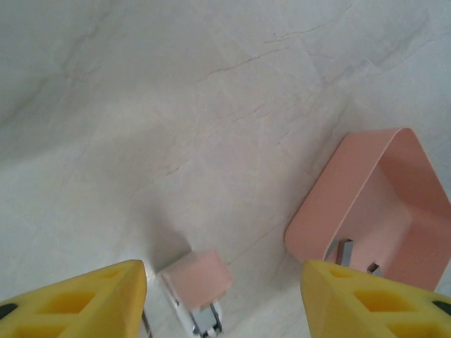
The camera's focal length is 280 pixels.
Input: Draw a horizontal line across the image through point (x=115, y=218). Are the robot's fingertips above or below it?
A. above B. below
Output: B. below
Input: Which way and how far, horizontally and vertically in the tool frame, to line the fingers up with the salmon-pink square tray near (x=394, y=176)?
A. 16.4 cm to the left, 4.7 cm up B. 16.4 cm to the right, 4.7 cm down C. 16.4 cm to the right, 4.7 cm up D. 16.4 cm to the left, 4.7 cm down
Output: B. 16.4 cm to the right, 4.7 cm down
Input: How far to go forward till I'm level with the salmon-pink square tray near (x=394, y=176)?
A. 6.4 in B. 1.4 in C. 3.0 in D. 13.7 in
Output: A. 6.4 in
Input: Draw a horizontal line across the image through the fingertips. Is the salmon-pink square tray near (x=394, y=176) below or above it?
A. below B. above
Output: B. above
